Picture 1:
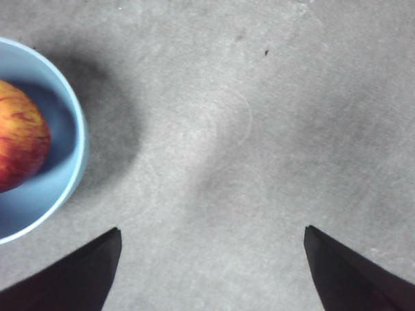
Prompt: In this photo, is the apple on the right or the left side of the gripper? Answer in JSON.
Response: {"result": "left"}

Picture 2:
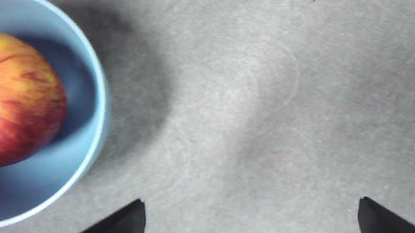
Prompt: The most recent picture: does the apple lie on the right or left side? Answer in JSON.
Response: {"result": "left"}

